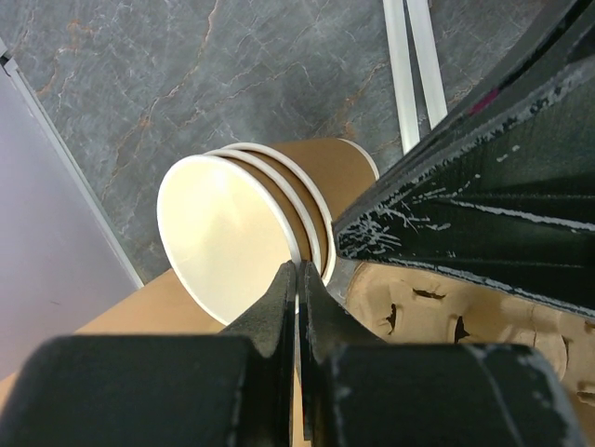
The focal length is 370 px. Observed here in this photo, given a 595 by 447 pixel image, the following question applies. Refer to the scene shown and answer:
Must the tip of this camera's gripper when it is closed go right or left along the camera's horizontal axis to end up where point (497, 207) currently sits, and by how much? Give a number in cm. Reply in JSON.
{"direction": "right", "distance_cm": 4.9}

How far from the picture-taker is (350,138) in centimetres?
27.0

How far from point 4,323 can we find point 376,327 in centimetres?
34.1

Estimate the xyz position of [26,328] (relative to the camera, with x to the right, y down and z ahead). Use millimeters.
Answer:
(-268, 100, 349)

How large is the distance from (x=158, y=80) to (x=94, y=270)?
0.236 m

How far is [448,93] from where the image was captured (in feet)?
0.787

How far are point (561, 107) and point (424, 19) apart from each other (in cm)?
19.3

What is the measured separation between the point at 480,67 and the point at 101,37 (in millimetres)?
302

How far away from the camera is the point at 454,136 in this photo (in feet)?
0.285

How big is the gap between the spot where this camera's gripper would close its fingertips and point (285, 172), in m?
0.043

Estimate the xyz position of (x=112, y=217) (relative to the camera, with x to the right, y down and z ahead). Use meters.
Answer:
(-0.197, -0.008, 0.374)

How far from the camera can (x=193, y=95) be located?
11.79 inches

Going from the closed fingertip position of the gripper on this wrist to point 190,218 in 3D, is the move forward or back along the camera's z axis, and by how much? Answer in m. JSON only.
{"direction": "forward", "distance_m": 0.042}

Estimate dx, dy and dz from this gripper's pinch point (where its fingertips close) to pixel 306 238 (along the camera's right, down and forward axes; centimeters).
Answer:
(0.3, -1.3, 0.3)

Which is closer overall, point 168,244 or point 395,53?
point 168,244

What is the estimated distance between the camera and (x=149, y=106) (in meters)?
0.317

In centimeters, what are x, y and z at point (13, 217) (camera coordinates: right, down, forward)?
(-29.5, -0.8, 36.8)

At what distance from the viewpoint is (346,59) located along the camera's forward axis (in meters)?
0.253

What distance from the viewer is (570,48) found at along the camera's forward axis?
0.068 metres

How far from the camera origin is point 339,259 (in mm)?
308

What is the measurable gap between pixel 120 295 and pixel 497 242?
434 mm

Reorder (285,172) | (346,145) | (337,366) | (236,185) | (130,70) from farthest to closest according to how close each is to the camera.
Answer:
1. (130,70)
2. (346,145)
3. (236,185)
4. (285,172)
5. (337,366)

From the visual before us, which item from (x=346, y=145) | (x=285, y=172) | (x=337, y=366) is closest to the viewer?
(x=337, y=366)

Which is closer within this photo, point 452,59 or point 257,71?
point 452,59

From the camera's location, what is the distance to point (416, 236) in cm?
10.4

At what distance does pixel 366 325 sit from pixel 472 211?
150 millimetres

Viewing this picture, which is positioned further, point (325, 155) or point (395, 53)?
point (395, 53)
